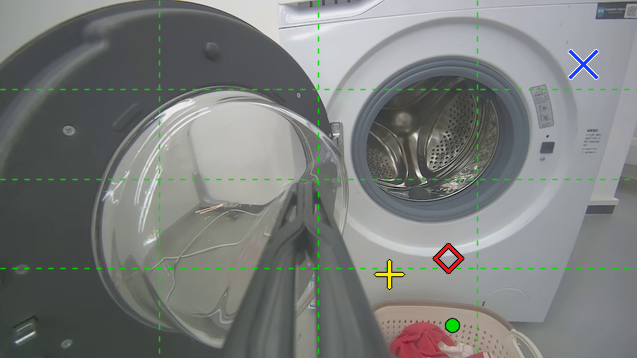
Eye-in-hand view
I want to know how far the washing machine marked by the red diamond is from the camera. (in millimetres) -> 551 mm
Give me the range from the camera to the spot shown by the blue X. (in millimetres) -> 383 mm
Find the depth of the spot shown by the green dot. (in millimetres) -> 535 mm
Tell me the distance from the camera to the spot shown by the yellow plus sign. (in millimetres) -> 593 mm
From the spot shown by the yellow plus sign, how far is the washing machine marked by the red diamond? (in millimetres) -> 140 mm
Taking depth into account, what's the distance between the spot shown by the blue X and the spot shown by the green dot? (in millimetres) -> 572 mm
